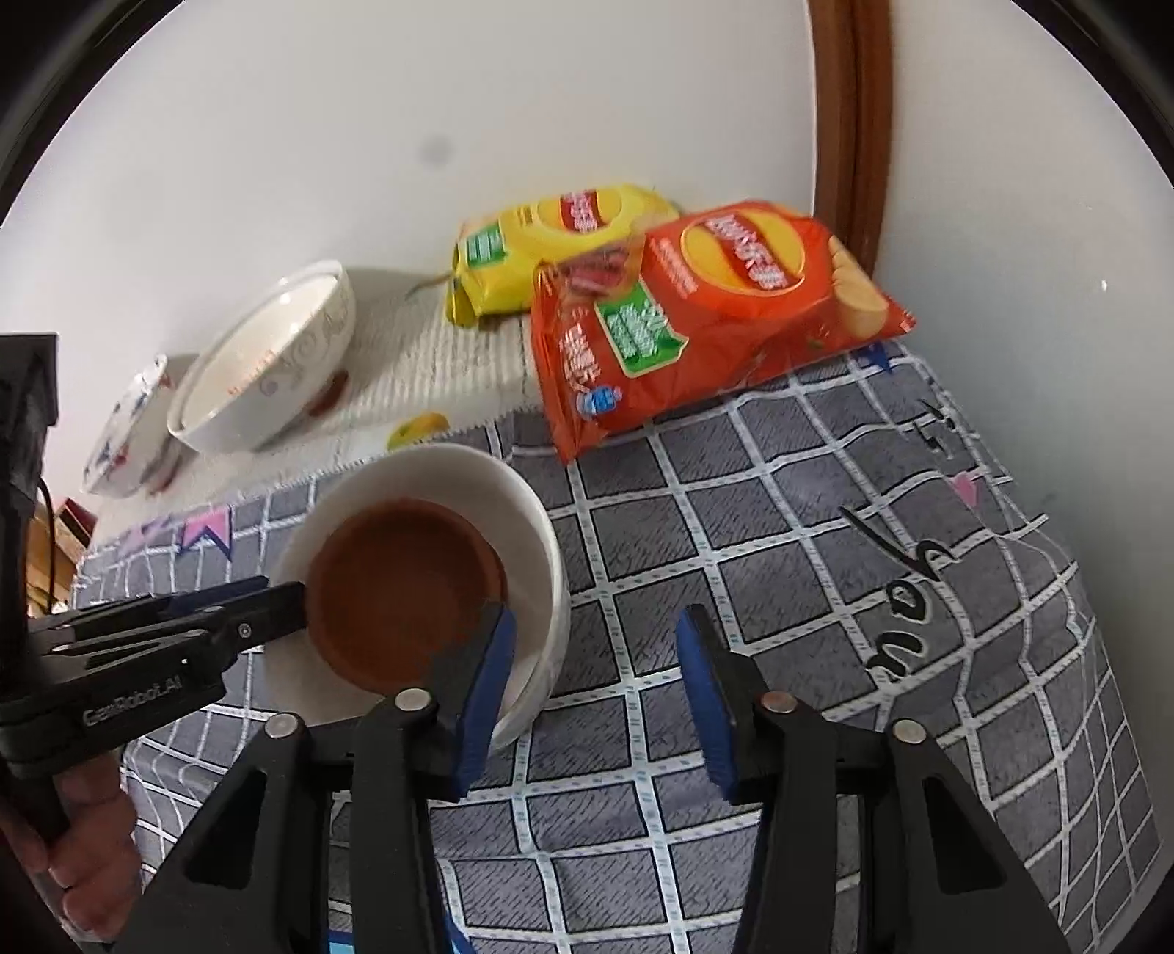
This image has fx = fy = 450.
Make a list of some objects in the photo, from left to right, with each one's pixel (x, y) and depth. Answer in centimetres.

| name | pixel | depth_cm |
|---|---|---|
| brown bowl | [400, 583] | 15.4 |
| yellow chip bag | [495, 258] | 25.8 |
| red chip bag | [626, 333] | 18.9 |

